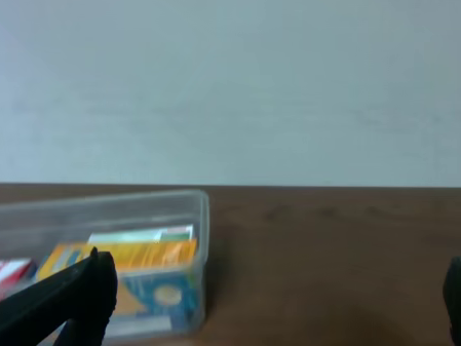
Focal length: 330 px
Operator: Whether the container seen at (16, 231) is to the gripper's right. (Y/N)
Robot: N
Operator: Along the approach vector, what's the offset from the TCP to the container (centimeters)?
Robot: 23.9
